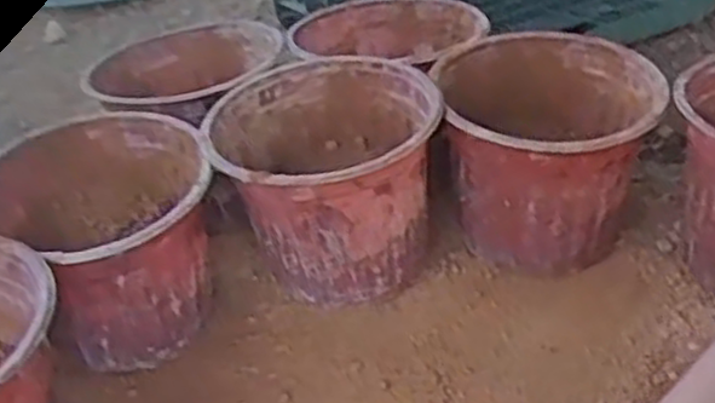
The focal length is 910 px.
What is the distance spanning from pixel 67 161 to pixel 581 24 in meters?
0.653

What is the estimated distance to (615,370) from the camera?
62.0cm

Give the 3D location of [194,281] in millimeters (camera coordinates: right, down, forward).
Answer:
(-120, 59, 666)

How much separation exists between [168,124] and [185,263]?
0.121 metres

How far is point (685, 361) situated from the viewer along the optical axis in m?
0.622

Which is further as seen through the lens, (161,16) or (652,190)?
(161,16)

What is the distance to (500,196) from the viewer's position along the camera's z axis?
666 millimetres

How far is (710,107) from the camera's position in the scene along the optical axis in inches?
27.28

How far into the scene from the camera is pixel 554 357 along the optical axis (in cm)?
64.5

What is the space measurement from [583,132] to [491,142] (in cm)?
15.6

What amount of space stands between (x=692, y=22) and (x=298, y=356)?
70.1 cm

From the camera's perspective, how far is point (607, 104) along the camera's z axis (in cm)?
74.7

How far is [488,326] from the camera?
677 mm

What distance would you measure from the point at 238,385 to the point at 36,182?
222 millimetres

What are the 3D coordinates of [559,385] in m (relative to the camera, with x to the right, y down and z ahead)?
(0.138, 0.126, 0.619)

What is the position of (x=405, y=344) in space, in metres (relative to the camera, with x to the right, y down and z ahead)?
(0.036, 0.106, 0.671)

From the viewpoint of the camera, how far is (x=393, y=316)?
69.3 centimetres

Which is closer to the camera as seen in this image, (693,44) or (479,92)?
(479,92)

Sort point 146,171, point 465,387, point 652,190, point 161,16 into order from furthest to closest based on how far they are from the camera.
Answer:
point 161,16 > point 652,190 > point 146,171 > point 465,387

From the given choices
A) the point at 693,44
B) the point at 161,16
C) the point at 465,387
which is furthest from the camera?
the point at 161,16

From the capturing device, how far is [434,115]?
2.070 ft

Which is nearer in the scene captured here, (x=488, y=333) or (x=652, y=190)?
(x=488, y=333)

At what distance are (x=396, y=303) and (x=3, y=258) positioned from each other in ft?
0.941
